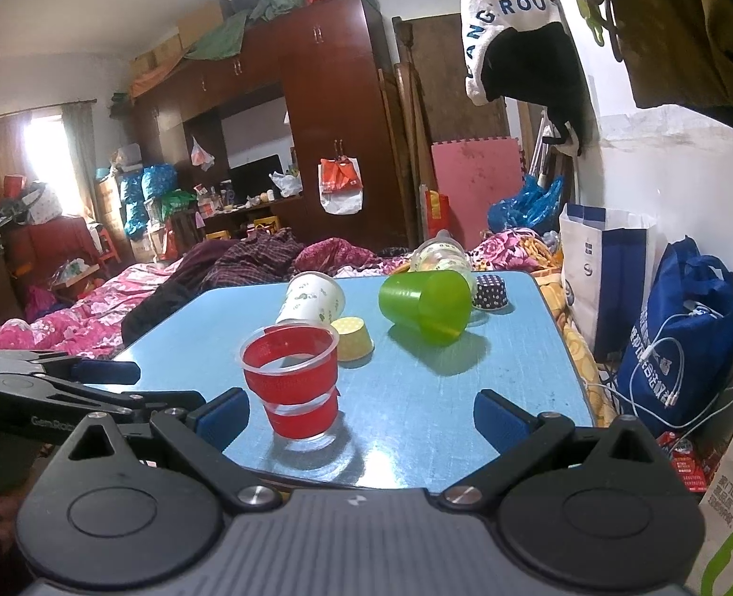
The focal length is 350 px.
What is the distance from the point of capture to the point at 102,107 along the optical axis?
108.14 inches

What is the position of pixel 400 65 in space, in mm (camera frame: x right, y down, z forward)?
(289, -1949, 2477)

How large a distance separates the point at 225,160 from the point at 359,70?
1823mm

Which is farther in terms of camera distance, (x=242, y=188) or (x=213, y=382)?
(x=242, y=188)

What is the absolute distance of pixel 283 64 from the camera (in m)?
2.311

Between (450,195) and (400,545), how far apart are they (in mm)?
2941

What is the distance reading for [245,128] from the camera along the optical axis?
3.112m

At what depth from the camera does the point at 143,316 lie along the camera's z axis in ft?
3.543

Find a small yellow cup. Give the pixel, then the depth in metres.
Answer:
[352,339], 0.339 metres

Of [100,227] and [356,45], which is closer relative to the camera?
[356,45]

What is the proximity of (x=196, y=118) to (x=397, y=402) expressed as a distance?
11.880 ft

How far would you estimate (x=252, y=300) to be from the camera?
54.8cm

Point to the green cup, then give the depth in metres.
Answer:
(425, 304), 0.321 metres

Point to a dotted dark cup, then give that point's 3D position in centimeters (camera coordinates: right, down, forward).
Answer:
(490,290), at (14.3, -0.9, 39.0)

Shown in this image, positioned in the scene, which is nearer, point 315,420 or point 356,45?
point 315,420

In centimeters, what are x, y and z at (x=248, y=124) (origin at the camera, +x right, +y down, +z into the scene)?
(-117.5, -174.3, 309.1)

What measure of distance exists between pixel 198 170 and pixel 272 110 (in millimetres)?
926

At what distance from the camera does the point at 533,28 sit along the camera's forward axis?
94.9cm

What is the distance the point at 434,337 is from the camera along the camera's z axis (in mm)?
333

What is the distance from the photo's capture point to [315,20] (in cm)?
208.9
